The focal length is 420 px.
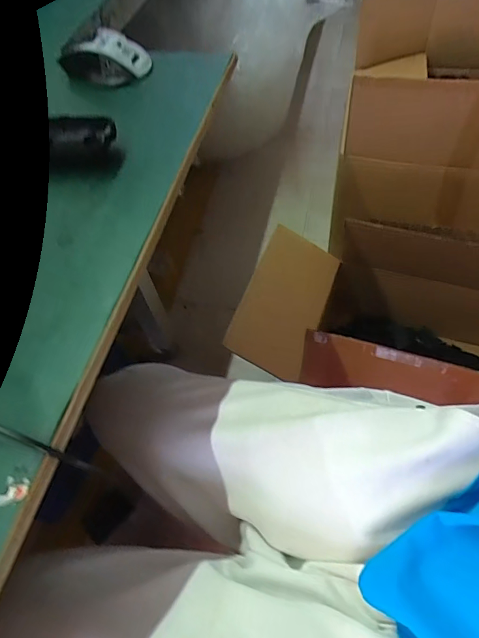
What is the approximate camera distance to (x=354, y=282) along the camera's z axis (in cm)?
103.2

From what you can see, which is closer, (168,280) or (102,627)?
(102,627)

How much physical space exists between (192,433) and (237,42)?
97.3 cm

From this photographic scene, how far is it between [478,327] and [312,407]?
0.842 m

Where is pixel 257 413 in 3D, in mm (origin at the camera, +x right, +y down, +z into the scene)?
(17, 88, 394)

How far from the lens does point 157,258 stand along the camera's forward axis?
1.707m

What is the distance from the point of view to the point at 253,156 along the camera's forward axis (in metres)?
1.520

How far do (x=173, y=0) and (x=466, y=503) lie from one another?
1233mm

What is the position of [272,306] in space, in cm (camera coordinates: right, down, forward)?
(6.3, -2.3, 81.3)

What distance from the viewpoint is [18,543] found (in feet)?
0.807

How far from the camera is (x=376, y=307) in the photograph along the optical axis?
107.1 cm

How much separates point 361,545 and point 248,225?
4.940ft

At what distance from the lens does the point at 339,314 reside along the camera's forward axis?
1114mm

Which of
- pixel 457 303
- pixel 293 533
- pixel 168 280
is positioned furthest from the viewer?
pixel 168 280

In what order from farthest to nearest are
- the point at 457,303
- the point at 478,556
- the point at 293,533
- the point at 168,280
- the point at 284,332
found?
the point at 168,280 > the point at 457,303 > the point at 284,332 > the point at 293,533 > the point at 478,556

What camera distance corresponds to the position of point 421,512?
334 mm

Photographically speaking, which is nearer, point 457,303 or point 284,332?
point 284,332

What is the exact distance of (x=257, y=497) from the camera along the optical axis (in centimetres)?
38.7

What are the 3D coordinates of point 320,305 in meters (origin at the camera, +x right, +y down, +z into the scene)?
(0.165, -0.027, 0.862)

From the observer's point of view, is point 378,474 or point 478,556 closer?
point 478,556

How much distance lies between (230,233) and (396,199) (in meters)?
0.856

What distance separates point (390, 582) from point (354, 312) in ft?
2.775

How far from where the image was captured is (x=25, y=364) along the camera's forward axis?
0.990 ft
